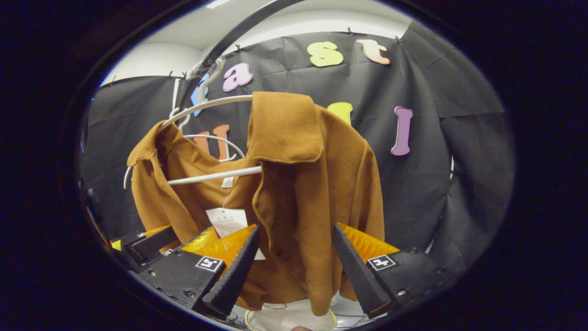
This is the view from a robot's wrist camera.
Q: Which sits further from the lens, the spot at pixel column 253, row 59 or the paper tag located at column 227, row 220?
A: spot at pixel column 253, row 59
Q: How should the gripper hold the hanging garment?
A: Gently, pinching a fold of fabric.
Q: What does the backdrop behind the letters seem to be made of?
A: It seems to be made of black fabric.
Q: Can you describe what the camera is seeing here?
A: A brown garment with a wide collar hangs on a white hanger in front of a black cloth backdrop. Colorful letter shapes are attached to the backdrop. Two dark gripper fingers with orange parts and black-and-white markers reach in from below.
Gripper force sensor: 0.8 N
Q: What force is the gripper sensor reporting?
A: The gripper force sensor is reporting 0.8 N.
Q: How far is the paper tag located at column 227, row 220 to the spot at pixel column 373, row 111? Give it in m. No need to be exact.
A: 0.80
